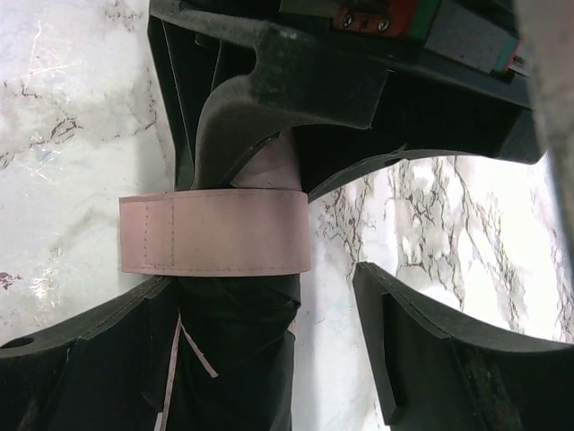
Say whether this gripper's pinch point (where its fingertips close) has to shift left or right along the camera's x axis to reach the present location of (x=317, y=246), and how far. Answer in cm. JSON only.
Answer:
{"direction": "right", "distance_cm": 2.2}

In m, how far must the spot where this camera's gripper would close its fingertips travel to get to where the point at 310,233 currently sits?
0.05

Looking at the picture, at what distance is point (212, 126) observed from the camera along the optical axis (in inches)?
3.15

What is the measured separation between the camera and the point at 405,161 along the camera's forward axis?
217 mm

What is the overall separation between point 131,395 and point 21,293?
103 mm

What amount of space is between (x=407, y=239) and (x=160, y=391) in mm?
163

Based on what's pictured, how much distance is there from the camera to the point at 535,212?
0.25 metres

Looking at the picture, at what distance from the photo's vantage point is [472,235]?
9.15 inches

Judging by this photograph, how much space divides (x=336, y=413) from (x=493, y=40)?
0.20 m

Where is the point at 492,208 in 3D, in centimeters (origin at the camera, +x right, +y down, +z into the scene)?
(13.9, -0.6, 23.9)

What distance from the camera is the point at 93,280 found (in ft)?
0.52

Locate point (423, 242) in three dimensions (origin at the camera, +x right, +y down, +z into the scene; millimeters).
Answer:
(84, 16, 219)

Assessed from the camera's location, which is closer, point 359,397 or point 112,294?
point 112,294

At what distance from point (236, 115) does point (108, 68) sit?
12.9 cm

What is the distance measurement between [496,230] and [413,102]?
180 millimetres

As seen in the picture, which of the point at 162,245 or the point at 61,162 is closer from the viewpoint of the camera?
the point at 162,245

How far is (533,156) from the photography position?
3.34 inches

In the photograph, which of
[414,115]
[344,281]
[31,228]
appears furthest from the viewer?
[344,281]

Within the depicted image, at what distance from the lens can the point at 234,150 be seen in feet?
0.32

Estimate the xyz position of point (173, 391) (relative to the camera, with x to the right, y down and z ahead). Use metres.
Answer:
(-0.037, 0.055, 0.110)

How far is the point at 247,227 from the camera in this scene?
120mm

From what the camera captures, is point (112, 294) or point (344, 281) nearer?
point (112, 294)

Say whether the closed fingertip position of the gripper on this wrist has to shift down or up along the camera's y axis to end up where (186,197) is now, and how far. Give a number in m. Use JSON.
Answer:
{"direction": "up", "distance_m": 0.027}

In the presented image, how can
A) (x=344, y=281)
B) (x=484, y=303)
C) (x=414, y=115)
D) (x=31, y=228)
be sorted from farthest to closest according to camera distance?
(x=484, y=303), (x=344, y=281), (x=31, y=228), (x=414, y=115)

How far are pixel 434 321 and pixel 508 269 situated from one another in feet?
0.67

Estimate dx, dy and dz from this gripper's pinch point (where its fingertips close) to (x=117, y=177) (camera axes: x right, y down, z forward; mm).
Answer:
(-74, -38, 14)

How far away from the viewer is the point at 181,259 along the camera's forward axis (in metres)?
0.12
